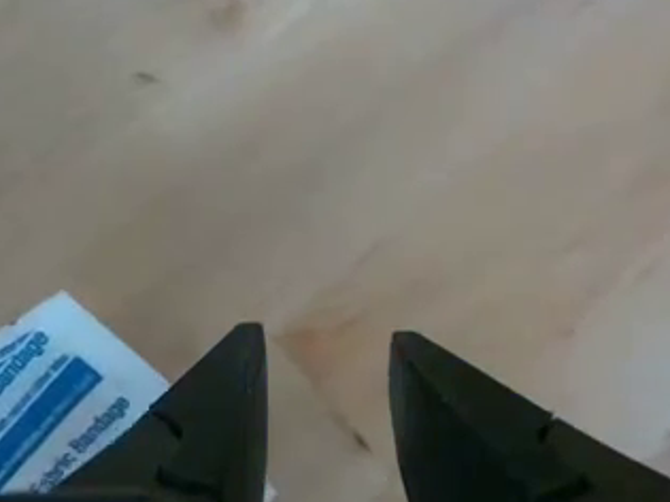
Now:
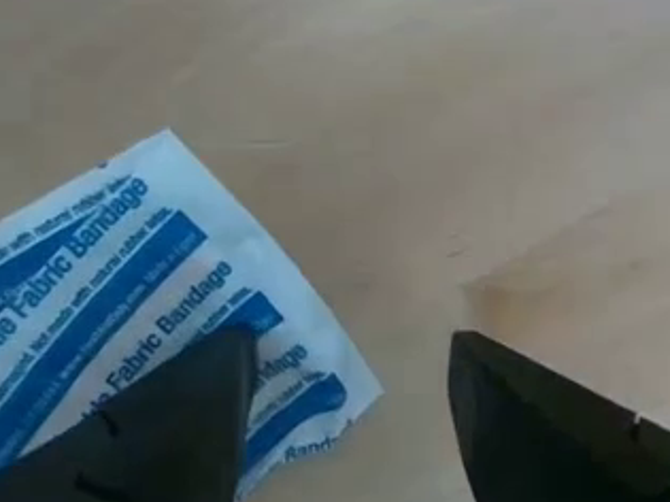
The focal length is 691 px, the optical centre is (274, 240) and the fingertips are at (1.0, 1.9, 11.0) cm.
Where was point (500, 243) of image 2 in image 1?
[297, 289]
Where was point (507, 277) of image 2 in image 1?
[311, 317]
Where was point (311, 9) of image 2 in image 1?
[80, 152]
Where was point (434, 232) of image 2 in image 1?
[237, 296]
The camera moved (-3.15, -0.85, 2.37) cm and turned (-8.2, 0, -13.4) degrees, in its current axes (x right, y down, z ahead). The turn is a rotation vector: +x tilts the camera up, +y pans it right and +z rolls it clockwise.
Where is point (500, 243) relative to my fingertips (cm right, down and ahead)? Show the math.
Same point in image 1: (297, 289)
Lens distortion: small
With the camera's turn undone = (297, 289) rotated by (8.2, 0, 13.4) degrees = (297, 195)
Disparity in x = 297 - 500 = -203 px
Pixels from centre = 297 - 274 = 23 px
Depth = (focal length · move right - pixels from centre · move ahead) / disparity = (691 · (-3.15) - 23 · 2.37) / (-203) = (-2176.65 - 54.51) / (-203) = -2231.16 / (-203) = 11.0 cm
Right of the camera = (x - centre x) · depth / focal length = (500 - 274) · 11.0 / 691 = 3.6 cm
Down from the camera = (y - centre y) · depth / focal length = (243 - 240) · 11.0 / 691 = 0.0 cm
Offset = (right, down, depth) - fingertips = (3.6, 0.0, 11.0) - (1.0, 1.9, 11.0) = (2.6, -1.9, 0.0) cm
Would closing now pinch that exact spot? maybe
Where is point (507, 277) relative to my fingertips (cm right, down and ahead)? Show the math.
Same point in image 1: (311, 317)
Lens distortion: small
With the camera's turn undone = (311, 317) rotated by (8.2, 0, 13.4) degrees = (304, 225)
Disparity in x = 304 - 507 = -203 px
Pixels from centre = 304 - 274 = 30 px
Depth = (focal length · move right - pixels from centre · move ahead) / disparity = (691 · (-3.15) - 30 · 2.37) / (-203) = (-2176.65 - 71.1) / (-203) = -2247.75 / (-203) = 11.1 cm
Right of the camera = (x - centre x) · depth / focal length = (507 - 274) · 11.1 / 691 = 3.7 cm
Down from the camera = (y - centre y) · depth / focal length = (277 - 240) · 11.1 / 691 = 0.6 cm
Offset = (right, down, depth) - fingertips = (3.7, 0.6, 11.1) - (1.0, 1.9, 11.0) = (2.7, -1.3, 0.1) cm
Would closing now pinch that exact spot? maybe
